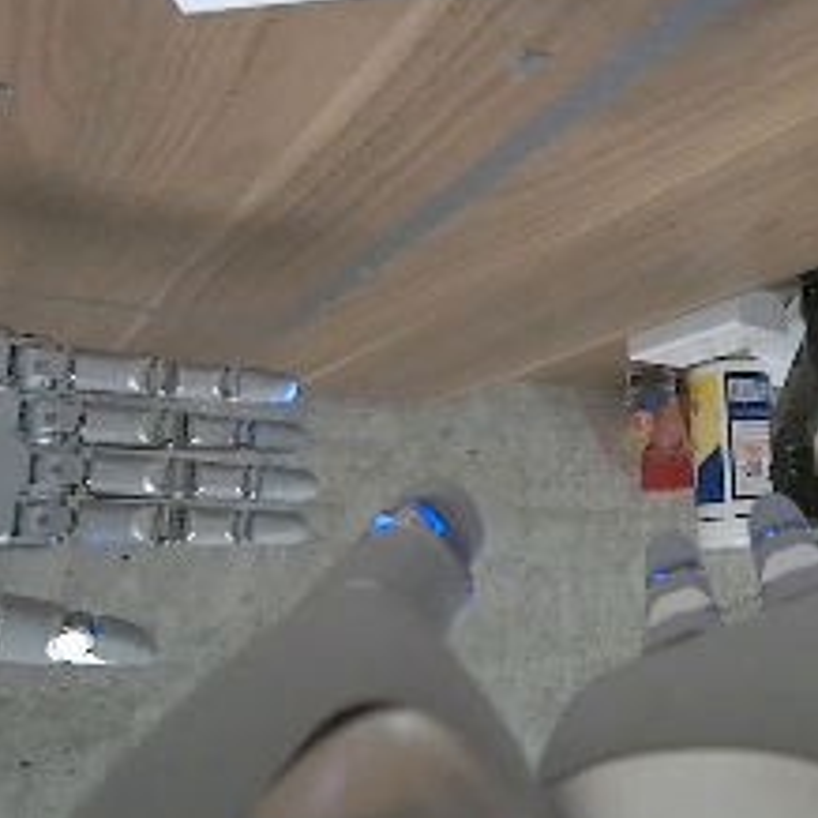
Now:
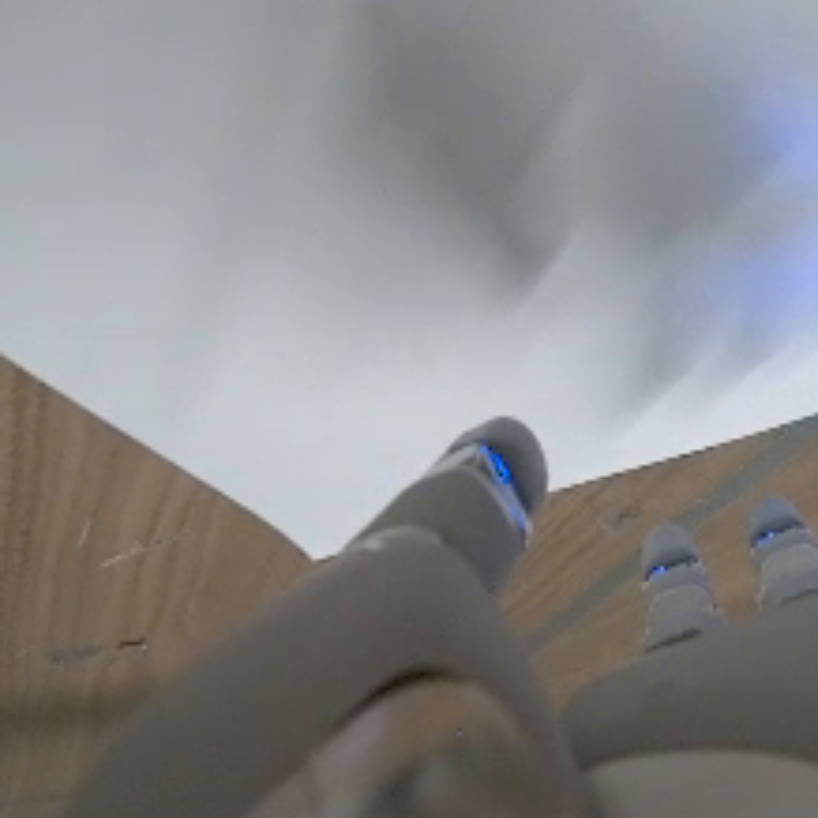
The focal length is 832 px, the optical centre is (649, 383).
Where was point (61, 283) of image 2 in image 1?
out of view
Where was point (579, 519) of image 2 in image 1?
[479, 47]
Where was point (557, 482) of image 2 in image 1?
out of view
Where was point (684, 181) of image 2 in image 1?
out of view
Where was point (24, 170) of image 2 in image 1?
out of view
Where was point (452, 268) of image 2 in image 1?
out of view
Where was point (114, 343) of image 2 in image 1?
out of view
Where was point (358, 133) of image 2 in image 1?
out of view
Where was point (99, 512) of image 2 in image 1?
out of view
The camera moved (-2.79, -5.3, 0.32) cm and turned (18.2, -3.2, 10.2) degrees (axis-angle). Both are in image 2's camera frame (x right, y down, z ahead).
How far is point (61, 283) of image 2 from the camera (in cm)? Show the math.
Same point in image 1: out of view, so can't triangulate
Depth by eye ≈ 17.4 cm
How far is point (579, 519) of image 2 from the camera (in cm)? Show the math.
Same point in image 1: (479, 47)
Lens distortion: small, but non-square pixels can throw off triangulation
Depth by eye ≈ 33.8 cm
